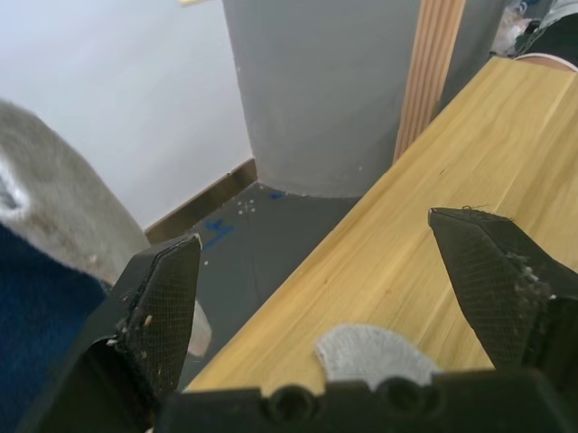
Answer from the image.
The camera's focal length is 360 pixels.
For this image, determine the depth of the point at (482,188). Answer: 0.300 meters.
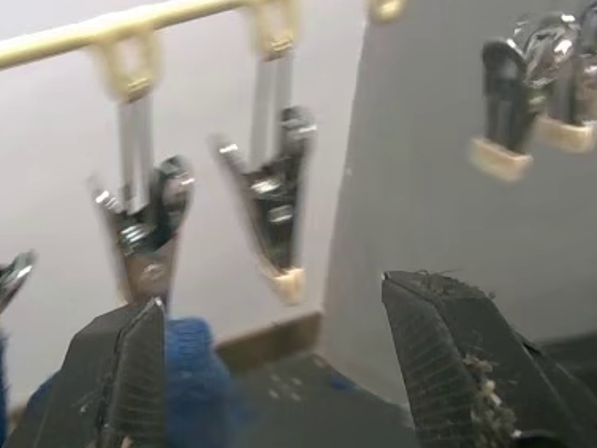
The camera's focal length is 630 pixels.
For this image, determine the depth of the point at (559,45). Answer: 0.207 meters.
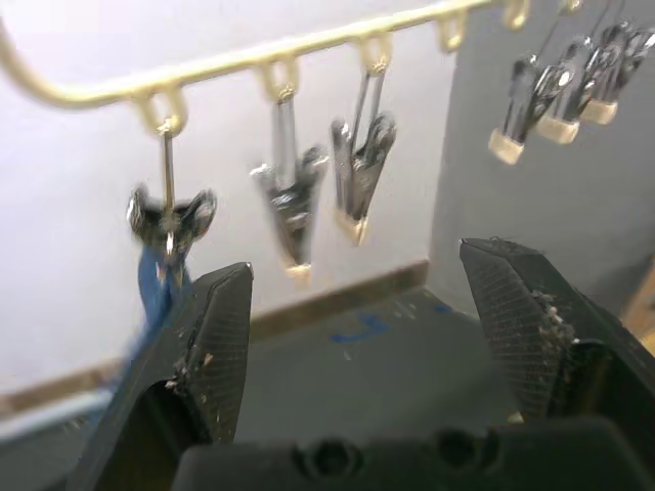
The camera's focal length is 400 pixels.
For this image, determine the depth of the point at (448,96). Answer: 0.881 meters.
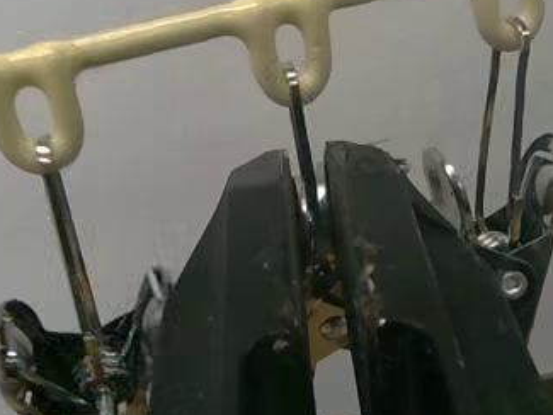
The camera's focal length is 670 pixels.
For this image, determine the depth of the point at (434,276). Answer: 0.072 meters.
